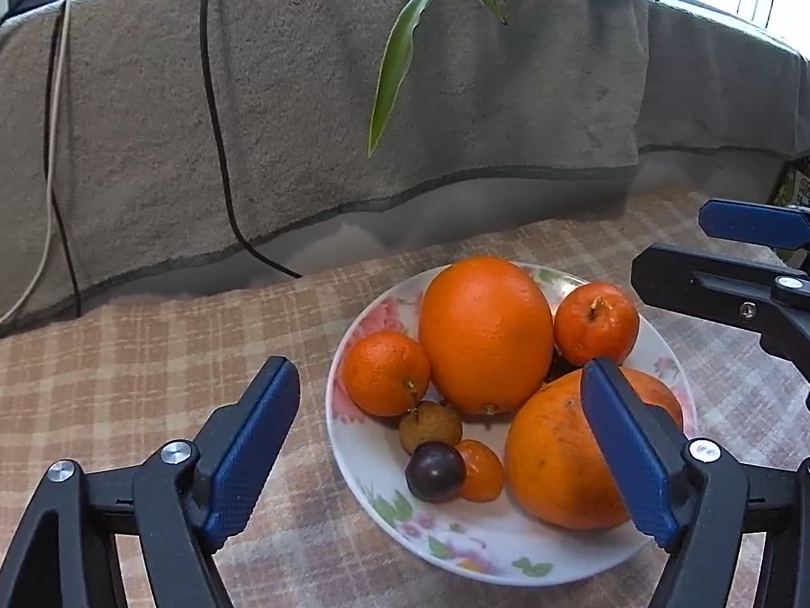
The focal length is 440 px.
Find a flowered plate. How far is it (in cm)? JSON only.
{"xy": [494, 543], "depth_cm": 14.3}
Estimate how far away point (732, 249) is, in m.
0.351
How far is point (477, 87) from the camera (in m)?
0.280
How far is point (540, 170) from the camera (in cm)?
31.9
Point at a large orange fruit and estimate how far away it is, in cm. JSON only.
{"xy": [486, 319], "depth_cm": 18.4}
